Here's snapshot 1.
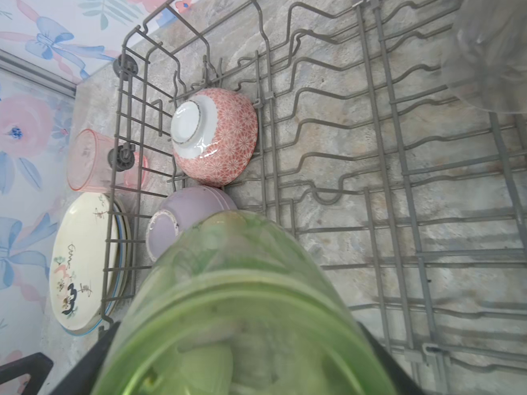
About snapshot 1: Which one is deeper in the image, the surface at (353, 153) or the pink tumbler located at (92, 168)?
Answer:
The pink tumbler located at (92, 168).
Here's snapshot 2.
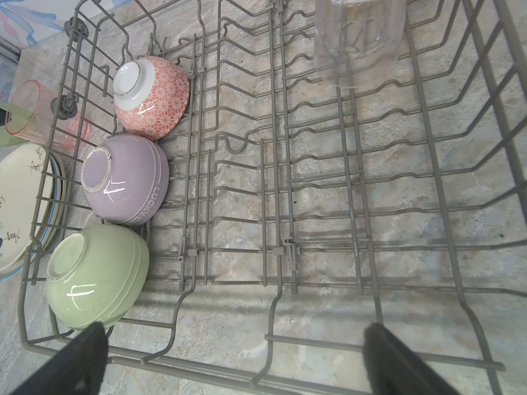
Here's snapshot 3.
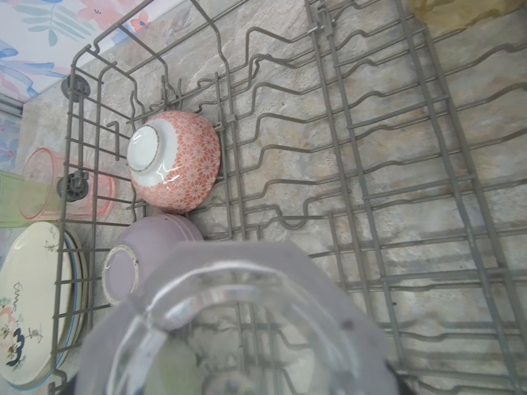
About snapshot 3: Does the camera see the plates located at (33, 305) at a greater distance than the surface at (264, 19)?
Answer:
Yes.
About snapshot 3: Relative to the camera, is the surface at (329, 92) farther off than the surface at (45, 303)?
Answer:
No.
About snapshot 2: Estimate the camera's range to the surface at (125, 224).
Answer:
31.9 cm.
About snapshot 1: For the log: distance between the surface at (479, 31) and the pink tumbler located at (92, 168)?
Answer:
38.7 cm.
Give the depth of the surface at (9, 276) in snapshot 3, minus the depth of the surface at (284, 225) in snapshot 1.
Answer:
11.1 cm.
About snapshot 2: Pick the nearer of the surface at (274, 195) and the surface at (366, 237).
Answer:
The surface at (366, 237).
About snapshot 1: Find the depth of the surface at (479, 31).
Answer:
16.5 cm.
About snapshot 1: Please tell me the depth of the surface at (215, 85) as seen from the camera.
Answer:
35.4 cm.
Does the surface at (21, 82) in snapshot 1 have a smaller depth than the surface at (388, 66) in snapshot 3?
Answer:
No.
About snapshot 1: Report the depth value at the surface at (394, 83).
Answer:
24.5 cm.
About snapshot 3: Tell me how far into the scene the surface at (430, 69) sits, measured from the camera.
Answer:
22.7 cm.
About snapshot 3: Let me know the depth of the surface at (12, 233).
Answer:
47.8 cm.
